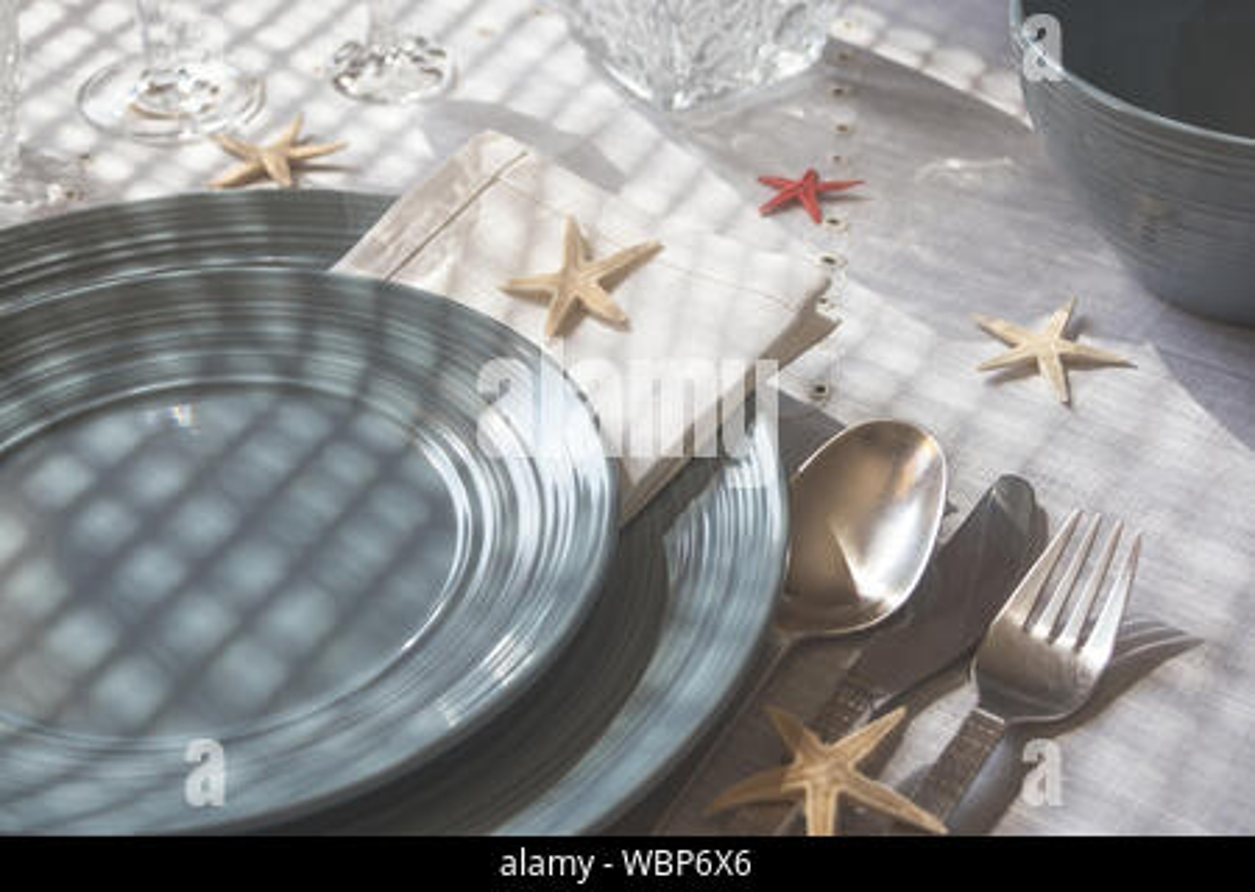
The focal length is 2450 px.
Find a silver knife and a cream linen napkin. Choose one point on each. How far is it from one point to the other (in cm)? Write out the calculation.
Silver knife: pixel (932, 620), depth: about 62.8 cm
Cream linen napkin: pixel (659, 299), depth: about 68.9 cm
Offset in the image plane: about 11.0 cm
Depth offset = 68.9 - 62.8 = 6.1 cm
Distance = sqrt(offset in the image plane^2 + depth offset^2) = sqrt(11.0^2 + 6.1^2) = 12.6 cm
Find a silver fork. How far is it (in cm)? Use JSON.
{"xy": [1036, 659], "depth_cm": 61.6}
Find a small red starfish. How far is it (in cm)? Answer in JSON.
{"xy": [804, 190], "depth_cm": 79.5}
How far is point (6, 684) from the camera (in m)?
0.591
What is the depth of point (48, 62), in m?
0.868
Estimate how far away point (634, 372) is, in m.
0.671
